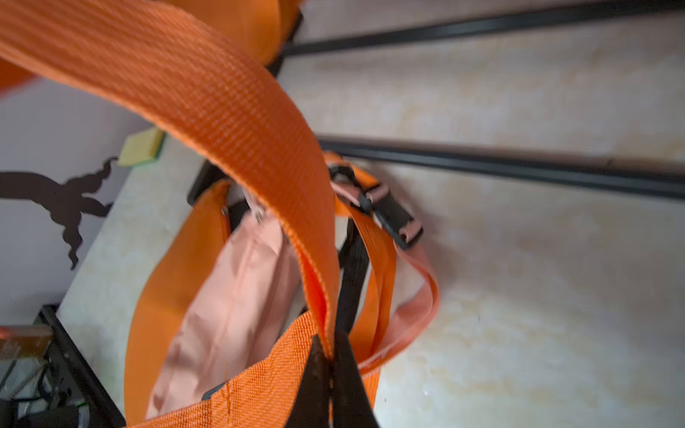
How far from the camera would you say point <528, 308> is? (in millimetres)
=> 209mm
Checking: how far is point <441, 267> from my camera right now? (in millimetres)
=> 241mm
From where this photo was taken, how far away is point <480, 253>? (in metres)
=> 0.233m
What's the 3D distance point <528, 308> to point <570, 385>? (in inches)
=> 1.9in
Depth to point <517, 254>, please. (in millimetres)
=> 223mm
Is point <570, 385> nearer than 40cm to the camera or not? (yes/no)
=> yes
